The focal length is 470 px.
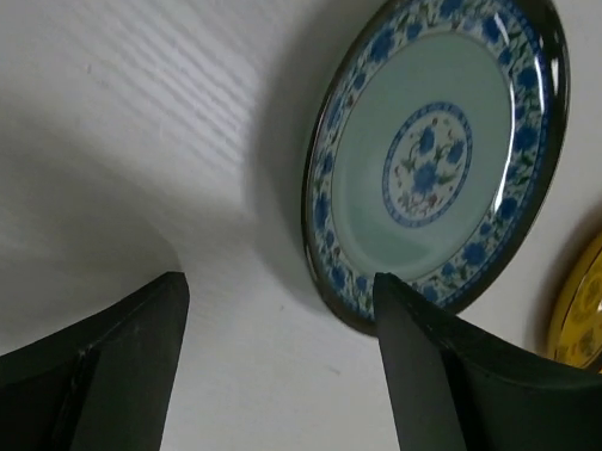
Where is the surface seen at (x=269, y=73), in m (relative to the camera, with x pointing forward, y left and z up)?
(0.143, 0.010, 0.046)

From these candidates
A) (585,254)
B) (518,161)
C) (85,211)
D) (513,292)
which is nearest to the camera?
(85,211)

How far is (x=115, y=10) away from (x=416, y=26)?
99 millimetres

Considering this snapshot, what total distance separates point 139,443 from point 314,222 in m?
0.086

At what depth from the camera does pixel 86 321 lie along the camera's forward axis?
0.327ft

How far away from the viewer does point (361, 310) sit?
188 millimetres

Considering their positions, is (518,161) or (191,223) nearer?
(191,223)

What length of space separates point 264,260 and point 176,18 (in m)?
0.082

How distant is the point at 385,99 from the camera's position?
0.550 ft

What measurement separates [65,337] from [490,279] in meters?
0.196

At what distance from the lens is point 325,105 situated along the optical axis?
0.465 ft

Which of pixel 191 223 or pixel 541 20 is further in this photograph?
pixel 541 20

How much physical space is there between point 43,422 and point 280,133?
0.355 ft

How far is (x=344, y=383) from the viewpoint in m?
0.217

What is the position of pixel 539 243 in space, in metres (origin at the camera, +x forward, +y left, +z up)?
(0.280, -0.143, -0.011)

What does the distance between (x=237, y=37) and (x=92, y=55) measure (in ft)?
0.131

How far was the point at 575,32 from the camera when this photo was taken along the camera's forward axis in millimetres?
227

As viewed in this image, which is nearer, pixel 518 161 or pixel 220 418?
pixel 220 418

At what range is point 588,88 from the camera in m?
0.252

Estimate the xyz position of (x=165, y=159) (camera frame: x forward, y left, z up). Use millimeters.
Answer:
(134, 39, 19)

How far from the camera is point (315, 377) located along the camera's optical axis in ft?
0.670

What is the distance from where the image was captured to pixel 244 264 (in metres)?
0.161

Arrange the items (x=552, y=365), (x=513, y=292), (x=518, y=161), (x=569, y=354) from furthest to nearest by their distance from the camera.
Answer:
(x=569, y=354)
(x=513, y=292)
(x=518, y=161)
(x=552, y=365)
